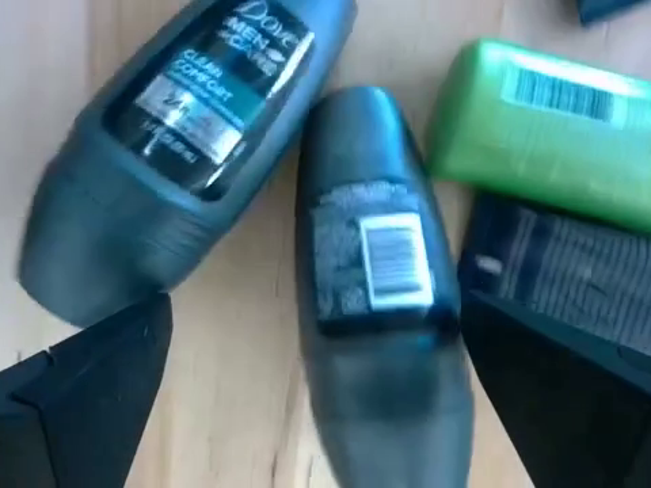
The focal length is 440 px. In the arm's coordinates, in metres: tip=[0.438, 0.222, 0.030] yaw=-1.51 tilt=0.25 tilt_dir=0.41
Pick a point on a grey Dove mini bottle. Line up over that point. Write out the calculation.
Grey Dove mini bottle: at (376, 258)
Where the gripper would land: (328, 317)
Gap right in the picture: about 0.010 m
Gap up in the picture: about 0.016 m
Picture right, in the arm's axes = (cos(yaw), sin(yaw)) = (cos(-1.51), sin(-1.51)) = (0.061, -0.998)
Picture up, in the arm's axes = (-sin(yaw), cos(yaw)) = (0.998, 0.061)
Move = gap right * picture right + gap up * picture up = 0.010 * (0.061, -0.998) + 0.016 * (0.998, 0.061) = (0.017, -0.009) m
Target = tip + move = (0.438, 0.222) + (0.017, -0.009) = (0.455, 0.213) m
Distance to move = sqrt(0.017^2 + (-0.009)^2) = 0.019 m
Lined up to begin with (within 0.02 m)? 0.019 < 0.02, so yes
